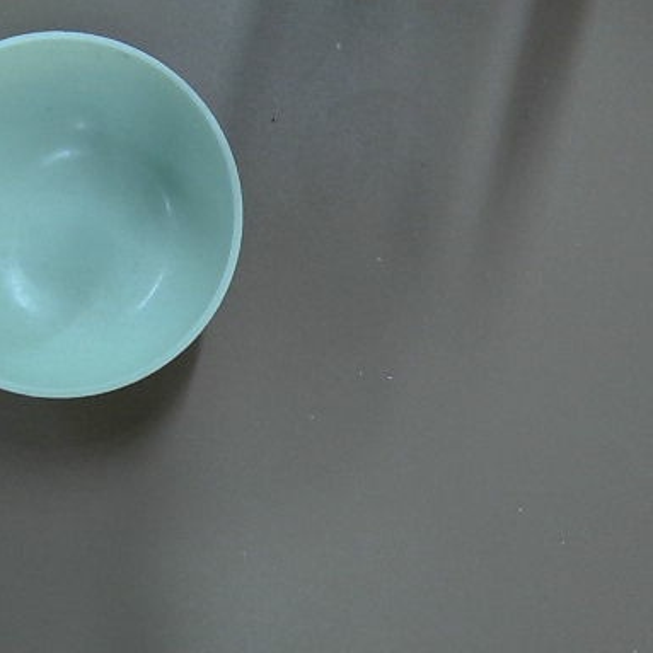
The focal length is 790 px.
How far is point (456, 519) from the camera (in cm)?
34.9
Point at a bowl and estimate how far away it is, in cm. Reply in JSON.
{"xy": [58, 200], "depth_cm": 34.1}
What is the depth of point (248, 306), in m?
0.349
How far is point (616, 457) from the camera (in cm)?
35.2
